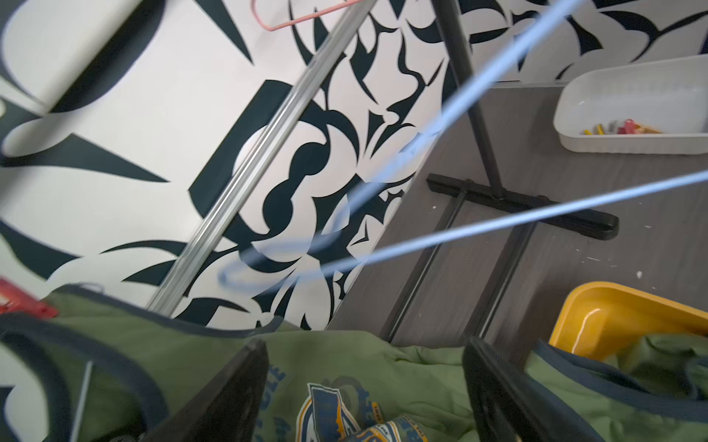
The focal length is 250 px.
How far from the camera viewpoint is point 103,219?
354 millimetres

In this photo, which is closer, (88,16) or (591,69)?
(88,16)

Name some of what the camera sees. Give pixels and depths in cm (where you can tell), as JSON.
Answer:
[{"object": "white bin", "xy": [632, 111], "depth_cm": 50.8}, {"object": "bare light-blue hanger", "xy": [497, 225]}]

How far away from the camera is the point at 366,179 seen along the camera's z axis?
26.30 inches

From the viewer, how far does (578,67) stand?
620 millimetres

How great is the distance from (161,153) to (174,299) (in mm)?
227

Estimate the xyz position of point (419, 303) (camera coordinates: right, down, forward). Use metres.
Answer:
(0.137, 0.199, 0.578)

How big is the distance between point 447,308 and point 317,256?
1.067 ft

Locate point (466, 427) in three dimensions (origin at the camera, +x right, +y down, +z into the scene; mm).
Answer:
(167, 319, 392)

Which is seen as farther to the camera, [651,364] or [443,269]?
[443,269]

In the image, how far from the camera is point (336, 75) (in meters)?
0.536

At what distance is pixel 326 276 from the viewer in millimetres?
666

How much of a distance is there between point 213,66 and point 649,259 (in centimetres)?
75.7

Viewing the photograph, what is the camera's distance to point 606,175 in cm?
48.4

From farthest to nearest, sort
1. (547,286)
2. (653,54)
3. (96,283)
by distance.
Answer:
1. (653,54)
2. (547,286)
3. (96,283)

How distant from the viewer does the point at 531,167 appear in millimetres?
572

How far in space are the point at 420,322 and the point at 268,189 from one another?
0.427 metres

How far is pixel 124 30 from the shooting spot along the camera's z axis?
317mm
